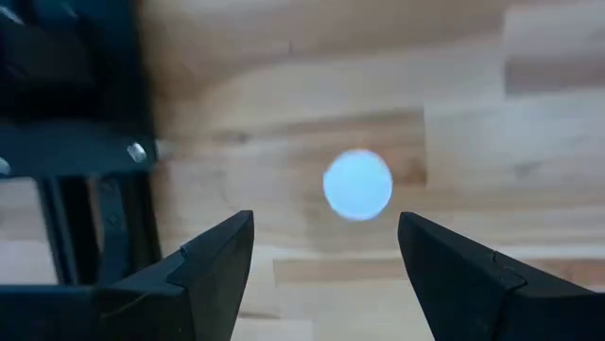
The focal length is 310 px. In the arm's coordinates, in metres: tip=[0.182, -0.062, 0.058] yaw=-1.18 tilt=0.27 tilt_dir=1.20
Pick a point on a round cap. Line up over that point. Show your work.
Round cap: at (357, 185)
Going straight down, the gripper lands at: (336, 215)
Gap right in the image ≈ 0.008 m
Gap up in the image ≈ 0.012 m
Image right, in the arm's axes = (cos(yaw), sin(yaw)) = (cos(-1.18), sin(-1.18)) = (0.381, -0.925)
Image up, in the arm's axes = (-sin(yaw), cos(yaw)) = (0.925, 0.381)
Move = gap right × image right + gap up × image up = 0.008 × (0.381, -0.925) + 0.012 × (0.925, 0.381) = (0.014, -0.003) m
Goal = tip + move = (0.182, -0.062) + (0.014, -0.003) = (0.196, -0.065) m
Distance to move = √(0.014² + (-0.003)²) = 0.014 m
Already lined up (within 0.02 m)? 0.014 < 0.02, so yes
